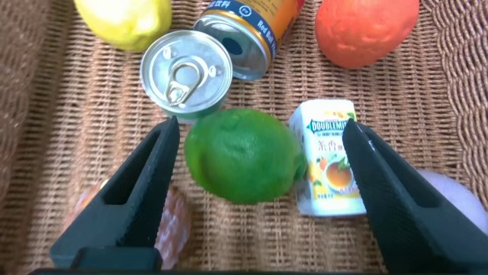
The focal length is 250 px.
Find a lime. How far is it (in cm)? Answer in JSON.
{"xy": [243, 155], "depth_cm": 13.5}
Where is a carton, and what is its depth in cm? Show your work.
Location: (329, 156)
Opposite edges: (320, 99), (332, 216)
Size in the image = √((332 - 320)² + (216 - 99)²) = 118 px
Real size ≈ 8.0 cm
Depth = focal length × real size / size in the image = 250 × 8.0 / 118 = 16.9 cm
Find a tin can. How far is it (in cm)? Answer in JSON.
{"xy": [187, 72], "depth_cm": 18.1}
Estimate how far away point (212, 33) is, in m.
0.183
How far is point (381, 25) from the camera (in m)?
0.177
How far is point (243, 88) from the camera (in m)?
0.223
